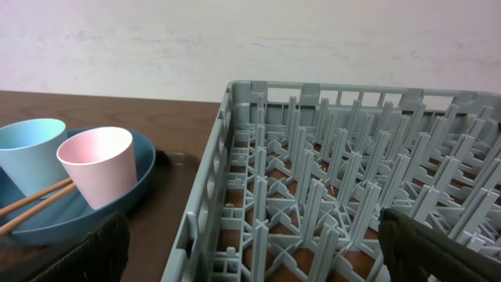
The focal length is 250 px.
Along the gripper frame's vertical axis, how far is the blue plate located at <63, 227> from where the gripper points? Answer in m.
0.103 metres down.

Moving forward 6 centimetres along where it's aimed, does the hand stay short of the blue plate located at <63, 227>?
Yes.

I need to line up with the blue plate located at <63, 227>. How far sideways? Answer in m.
0.174 metres to the left.

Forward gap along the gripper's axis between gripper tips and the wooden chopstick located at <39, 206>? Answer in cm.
Roughly 13.0 centimetres.

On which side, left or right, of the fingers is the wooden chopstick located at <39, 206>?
Left.

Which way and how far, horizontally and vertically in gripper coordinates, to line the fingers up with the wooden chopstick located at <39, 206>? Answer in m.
0.212 metres to the left, 0.096 metres down.

